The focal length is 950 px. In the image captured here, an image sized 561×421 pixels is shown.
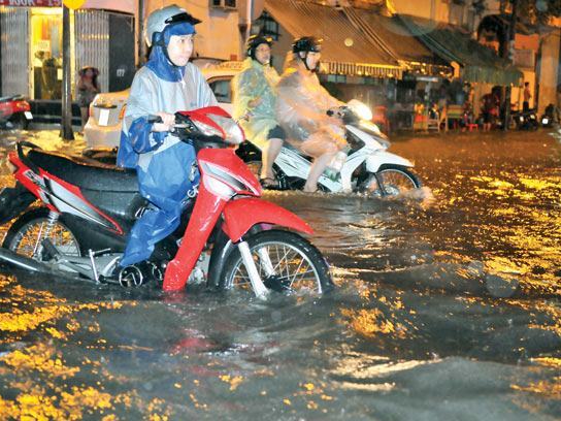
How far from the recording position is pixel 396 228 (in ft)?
29.8

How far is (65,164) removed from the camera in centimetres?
587

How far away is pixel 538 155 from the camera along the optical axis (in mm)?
21416

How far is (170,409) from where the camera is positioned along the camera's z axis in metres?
3.91

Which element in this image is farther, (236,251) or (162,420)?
(236,251)

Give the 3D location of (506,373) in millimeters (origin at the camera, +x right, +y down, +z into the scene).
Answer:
(1046, 750, 4384)

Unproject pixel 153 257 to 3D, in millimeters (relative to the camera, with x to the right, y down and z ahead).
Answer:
(-764, 281, 5680)

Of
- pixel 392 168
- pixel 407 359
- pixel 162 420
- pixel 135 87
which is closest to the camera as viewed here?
pixel 162 420

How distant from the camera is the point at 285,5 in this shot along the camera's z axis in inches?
1044

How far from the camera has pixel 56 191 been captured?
5.79m

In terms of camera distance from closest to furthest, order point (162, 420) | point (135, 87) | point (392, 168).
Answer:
point (162, 420) → point (135, 87) → point (392, 168)

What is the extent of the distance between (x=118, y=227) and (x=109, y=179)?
0.30 m

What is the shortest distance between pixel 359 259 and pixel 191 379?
333 cm

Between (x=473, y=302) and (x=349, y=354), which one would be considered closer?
(x=349, y=354)

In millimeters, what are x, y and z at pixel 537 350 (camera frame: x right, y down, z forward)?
(1326, 720, 4893)

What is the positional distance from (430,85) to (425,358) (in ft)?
106

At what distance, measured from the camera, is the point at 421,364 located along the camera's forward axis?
4.48 metres

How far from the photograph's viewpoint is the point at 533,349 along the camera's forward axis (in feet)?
16.1

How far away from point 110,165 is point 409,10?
30.0 m

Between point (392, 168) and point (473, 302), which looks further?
point (392, 168)

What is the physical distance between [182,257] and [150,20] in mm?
1423

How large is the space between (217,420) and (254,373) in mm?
601

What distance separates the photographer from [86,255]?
234 inches
